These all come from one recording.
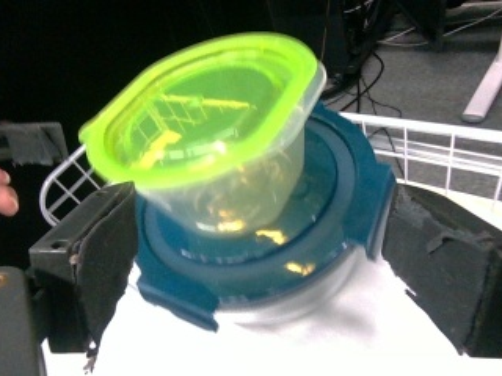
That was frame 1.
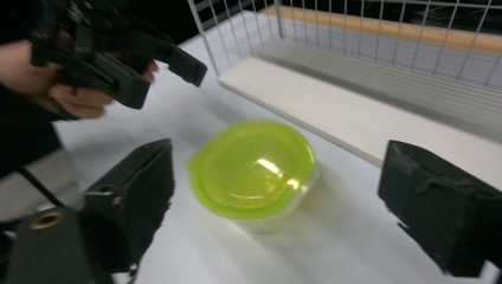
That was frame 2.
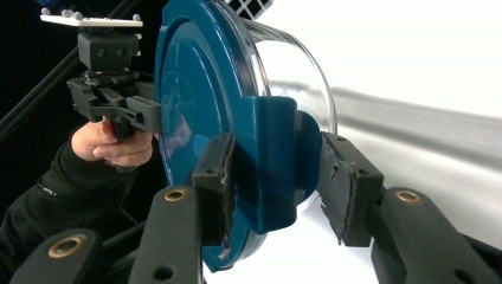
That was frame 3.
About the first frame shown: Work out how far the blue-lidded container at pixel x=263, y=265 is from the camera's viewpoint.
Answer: 15.8 centimetres
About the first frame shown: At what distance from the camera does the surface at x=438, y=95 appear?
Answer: 154.3 centimetres
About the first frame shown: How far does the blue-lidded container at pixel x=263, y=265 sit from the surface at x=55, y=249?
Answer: 10.8 centimetres
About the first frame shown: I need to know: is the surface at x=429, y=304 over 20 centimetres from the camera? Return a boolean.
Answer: false
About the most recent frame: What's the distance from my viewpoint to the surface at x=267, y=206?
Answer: 8.8 centimetres
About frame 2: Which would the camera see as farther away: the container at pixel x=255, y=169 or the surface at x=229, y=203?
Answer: the container at pixel x=255, y=169
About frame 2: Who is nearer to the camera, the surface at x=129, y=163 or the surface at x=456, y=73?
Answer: the surface at x=129, y=163
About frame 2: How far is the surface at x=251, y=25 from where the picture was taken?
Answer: 59.5 centimetres
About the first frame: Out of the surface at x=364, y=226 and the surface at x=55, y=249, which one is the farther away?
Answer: the surface at x=364, y=226
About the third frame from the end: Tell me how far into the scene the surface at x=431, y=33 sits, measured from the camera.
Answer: 170.5 centimetres
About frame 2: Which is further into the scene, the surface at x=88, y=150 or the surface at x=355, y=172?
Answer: the surface at x=88, y=150
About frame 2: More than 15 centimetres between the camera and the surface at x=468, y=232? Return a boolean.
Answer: false
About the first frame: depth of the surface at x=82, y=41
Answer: 110.8 centimetres
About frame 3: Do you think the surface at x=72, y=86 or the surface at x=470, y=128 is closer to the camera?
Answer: the surface at x=72, y=86
